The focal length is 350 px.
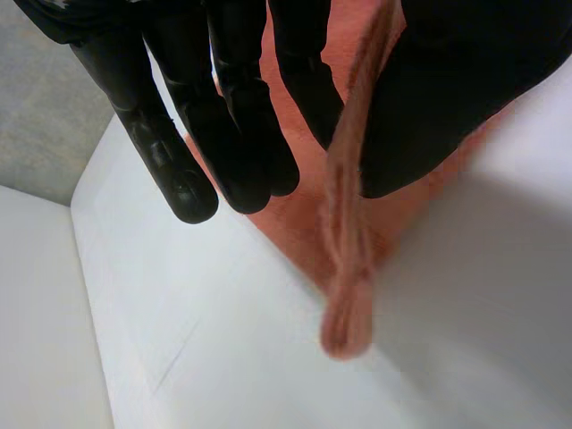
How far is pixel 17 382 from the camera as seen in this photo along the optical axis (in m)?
0.35

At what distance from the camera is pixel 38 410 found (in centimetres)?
33.7

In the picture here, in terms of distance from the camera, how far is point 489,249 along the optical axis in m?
0.15

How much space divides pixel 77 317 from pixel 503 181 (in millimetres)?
499

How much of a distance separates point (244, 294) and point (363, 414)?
0.379 feet

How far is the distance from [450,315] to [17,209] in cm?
68.2

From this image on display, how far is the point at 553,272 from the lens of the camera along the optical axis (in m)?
0.14

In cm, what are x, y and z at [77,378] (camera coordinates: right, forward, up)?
(-23.1, 38.4, -17.8)

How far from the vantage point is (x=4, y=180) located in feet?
2.05

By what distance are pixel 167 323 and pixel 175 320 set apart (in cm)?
1.2

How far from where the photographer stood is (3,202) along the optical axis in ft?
1.90

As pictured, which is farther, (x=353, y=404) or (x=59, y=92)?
(x=59, y=92)

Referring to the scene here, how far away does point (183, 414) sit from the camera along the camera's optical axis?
0.27 metres

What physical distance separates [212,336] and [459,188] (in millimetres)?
201

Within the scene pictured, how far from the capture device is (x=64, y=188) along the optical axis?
0.68 m

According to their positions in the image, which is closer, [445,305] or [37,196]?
[445,305]

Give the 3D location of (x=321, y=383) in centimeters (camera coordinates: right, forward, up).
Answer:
(1.9, 19.3, -9.2)

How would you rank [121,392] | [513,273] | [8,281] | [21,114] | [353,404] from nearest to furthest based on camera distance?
[513,273], [353,404], [121,392], [8,281], [21,114]

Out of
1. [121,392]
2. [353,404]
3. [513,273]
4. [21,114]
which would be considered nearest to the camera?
[513,273]

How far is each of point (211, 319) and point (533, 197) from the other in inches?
8.83

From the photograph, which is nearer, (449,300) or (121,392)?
(449,300)

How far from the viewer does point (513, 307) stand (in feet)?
0.47

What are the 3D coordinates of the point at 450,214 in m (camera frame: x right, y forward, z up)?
(0.080, 0.171, 0.002)
